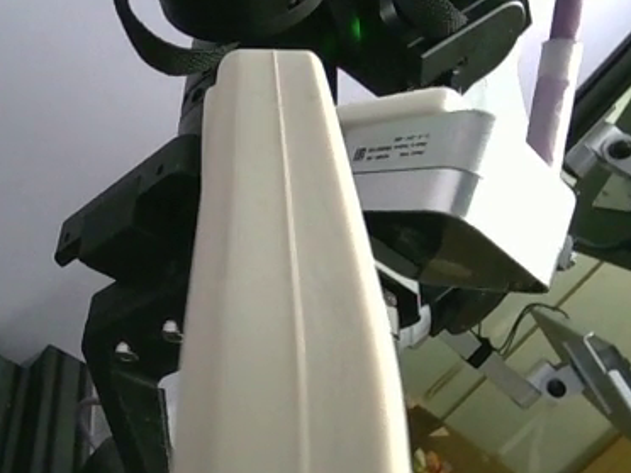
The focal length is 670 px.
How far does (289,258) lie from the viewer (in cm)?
7.0

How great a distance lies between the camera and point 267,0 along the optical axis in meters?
0.204

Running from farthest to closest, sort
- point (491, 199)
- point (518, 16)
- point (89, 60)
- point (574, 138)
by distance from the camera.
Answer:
point (574, 138) → point (89, 60) → point (518, 16) → point (491, 199)

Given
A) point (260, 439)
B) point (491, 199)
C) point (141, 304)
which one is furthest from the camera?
point (141, 304)

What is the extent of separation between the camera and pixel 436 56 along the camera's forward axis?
0.243 m

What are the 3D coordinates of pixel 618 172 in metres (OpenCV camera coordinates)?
(0.336, -0.071, 0.783)

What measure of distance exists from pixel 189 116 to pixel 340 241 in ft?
0.542

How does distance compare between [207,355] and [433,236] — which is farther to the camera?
[433,236]

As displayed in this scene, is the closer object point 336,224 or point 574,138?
point 336,224

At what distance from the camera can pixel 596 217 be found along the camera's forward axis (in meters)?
0.806

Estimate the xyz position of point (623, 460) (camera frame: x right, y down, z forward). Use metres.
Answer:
(1.539, 1.127, 3.405)

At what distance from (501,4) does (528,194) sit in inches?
5.12

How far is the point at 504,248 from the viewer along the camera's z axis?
14.2 cm

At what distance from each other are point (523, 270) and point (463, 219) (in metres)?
0.023

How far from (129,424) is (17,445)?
0.456 m

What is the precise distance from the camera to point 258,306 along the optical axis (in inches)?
2.57

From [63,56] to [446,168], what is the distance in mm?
566

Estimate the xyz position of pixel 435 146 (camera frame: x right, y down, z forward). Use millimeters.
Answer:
(25, -19, 146)

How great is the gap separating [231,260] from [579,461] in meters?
3.936

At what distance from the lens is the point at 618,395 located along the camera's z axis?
2.127 feet

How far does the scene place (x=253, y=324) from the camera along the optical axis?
0.208ft

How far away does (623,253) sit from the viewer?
676 mm

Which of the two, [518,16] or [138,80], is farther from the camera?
[138,80]
